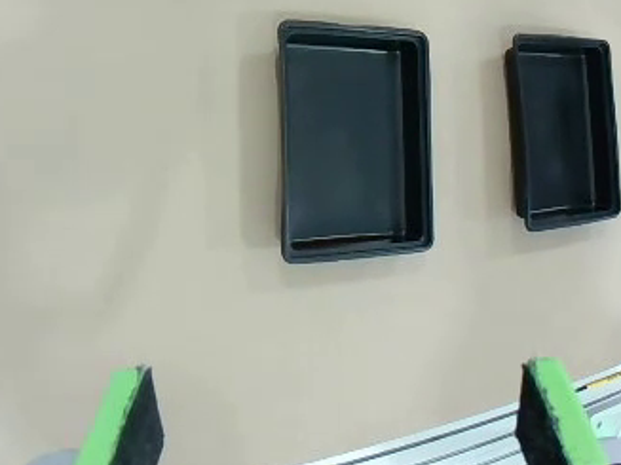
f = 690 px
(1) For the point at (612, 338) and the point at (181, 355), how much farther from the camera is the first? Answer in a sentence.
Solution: It's 20.0 centimeters deeper.
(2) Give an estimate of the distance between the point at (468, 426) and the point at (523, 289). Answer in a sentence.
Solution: I get 24.2 centimeters.
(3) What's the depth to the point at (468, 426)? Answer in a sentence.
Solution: I'd estimate 82.4 centimeters.
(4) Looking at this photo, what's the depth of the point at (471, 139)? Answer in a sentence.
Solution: It's 62.8 centimeters away.
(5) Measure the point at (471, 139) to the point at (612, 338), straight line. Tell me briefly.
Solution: Straight line: 30.9 centimeters.
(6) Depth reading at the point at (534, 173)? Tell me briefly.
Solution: Roughly 66.3 centimeters from the viewpoint.
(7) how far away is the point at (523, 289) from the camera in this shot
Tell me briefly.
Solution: About 67.0 centimeters.
